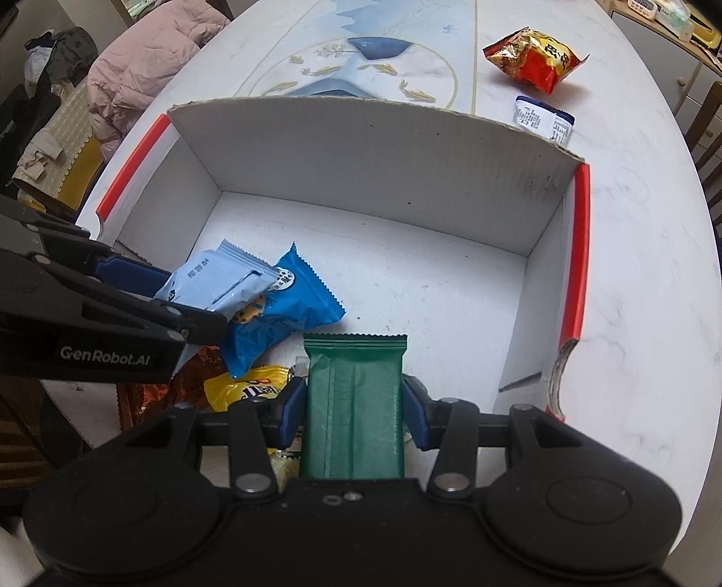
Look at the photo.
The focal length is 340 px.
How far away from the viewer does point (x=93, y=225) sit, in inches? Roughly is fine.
~13 in
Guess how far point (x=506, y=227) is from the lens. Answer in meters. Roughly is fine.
~0.20 m
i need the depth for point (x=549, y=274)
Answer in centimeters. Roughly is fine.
~15 cm
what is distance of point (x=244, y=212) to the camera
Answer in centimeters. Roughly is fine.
~28 cm
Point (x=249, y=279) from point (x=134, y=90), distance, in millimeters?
~1028 mm
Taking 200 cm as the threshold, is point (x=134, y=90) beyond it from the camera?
Nope
